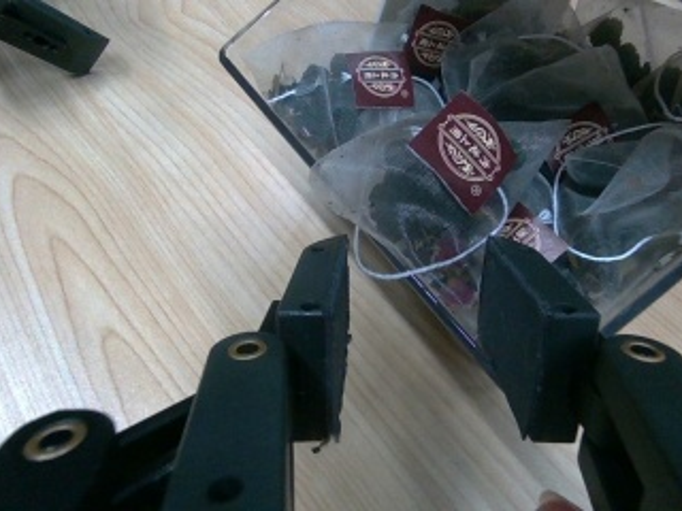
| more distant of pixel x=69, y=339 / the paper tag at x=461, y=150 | pixel x=69, y=339 |
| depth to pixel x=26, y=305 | 17.5 cm |
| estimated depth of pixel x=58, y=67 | 23.2 cm |
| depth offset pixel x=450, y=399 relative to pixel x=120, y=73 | -8.3 cm |
